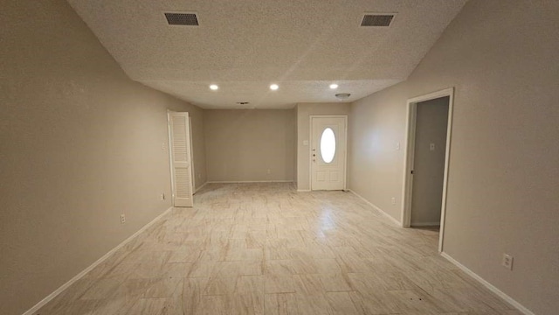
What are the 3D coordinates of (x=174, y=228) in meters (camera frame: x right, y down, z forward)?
(-1.73, 1.17, 3.70)

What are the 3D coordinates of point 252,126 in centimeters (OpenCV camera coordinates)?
(-85, -99, 720)

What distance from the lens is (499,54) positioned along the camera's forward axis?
6.72 ft

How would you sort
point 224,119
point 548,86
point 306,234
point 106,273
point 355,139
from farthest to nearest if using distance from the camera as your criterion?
point 224,119, point 355,139, point 306,234, point 106,273, point 548,86

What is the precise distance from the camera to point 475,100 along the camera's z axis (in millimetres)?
2316

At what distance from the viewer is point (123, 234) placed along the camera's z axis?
314cm

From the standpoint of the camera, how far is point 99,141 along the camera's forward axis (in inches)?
106

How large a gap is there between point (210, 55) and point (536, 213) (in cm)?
362

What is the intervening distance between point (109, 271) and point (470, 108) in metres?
4.32

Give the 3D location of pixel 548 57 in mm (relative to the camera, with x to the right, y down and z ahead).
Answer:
(2014, -750, 1688)

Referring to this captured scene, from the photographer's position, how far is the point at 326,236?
337 cm

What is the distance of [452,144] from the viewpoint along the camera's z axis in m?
2.66

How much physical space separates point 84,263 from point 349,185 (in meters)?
5.43

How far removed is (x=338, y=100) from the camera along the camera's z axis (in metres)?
5.48

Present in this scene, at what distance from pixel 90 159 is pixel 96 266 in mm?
1236

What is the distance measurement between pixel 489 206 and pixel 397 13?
217 centimetres

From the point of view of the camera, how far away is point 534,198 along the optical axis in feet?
5.90

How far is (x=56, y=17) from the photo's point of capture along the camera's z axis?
6.95ft

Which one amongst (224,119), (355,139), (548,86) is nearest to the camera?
(548,86)

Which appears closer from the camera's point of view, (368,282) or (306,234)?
(368,282)

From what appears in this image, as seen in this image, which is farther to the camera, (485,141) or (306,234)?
(306,234)

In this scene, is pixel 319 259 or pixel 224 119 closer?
pixel 319 259

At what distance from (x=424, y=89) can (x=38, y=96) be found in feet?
14.0
